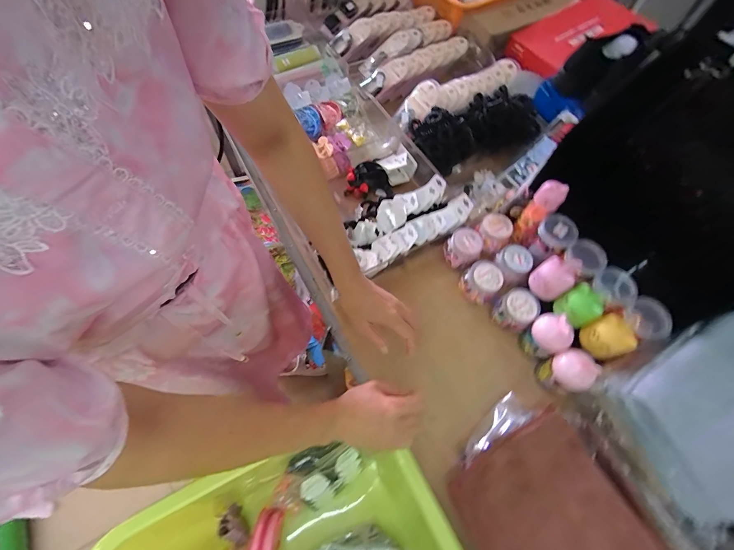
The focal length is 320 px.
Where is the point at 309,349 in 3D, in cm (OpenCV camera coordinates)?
(-18.4, 23.6, 101.9)

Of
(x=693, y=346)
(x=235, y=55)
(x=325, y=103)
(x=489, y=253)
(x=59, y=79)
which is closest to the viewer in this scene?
(x=59, y=79)

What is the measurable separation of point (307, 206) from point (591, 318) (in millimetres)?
416

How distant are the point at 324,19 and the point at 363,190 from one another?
2.042ft

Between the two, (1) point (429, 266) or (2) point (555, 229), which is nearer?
(2) point (555, 229)

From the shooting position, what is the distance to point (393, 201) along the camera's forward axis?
606 millimetres

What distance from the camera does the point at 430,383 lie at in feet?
1.66

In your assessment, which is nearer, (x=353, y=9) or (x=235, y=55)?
(x=235, y=55)

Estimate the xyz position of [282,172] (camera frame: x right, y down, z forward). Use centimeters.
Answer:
(-9.6, -11.6, 36.4)

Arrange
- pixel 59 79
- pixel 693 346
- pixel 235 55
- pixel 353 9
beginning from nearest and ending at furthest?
pixel 59 79
pixel 235 55
pixel 693 346
pixel 353 9

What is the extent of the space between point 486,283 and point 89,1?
496 mm

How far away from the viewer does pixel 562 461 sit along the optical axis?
0.41 metres

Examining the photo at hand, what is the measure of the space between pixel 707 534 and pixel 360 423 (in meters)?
0.41

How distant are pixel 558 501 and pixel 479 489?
99 mm

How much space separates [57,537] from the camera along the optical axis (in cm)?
92.2

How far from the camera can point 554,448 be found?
417 mm

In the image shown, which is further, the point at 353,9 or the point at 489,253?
the point at 353,9

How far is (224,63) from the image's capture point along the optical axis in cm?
24.4

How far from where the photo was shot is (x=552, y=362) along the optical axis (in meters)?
0.46

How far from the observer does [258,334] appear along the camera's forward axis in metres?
0.54

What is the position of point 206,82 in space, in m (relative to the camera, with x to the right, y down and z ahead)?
(-0.124, -0.149, 0.248)

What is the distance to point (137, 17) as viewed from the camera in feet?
0.55

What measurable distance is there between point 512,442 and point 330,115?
27.29 inches
